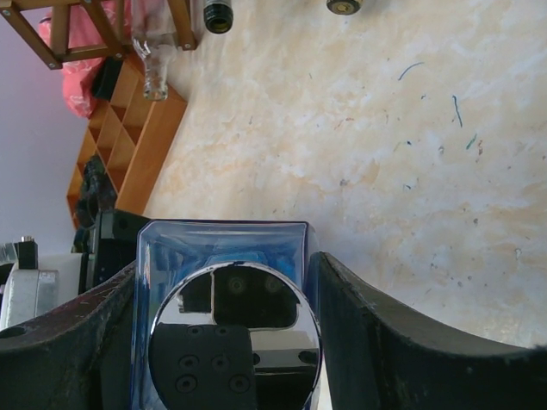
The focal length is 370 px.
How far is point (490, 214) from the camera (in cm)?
23.8
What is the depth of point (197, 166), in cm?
50.9
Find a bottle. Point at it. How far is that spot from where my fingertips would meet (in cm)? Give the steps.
Where the fingertips would meet: at (239, 259), depth ~ 14.9 cm
Bottle: at (225, 22), depth ~ 35.8 cm
Forward = object depth - fingertip depth = 35.8 - 14.9 = 20.9 cm
Right of the fingertips ~ -1.9 cm
Down from the fingertips ~ -20.0 cm
Distance = sqrt(forward**2 + right**2 + down**2) = sqrt(20.9**2 + (-1.9)**2 + (-20.0)**2) = 29.0 cm
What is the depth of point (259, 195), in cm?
40.7
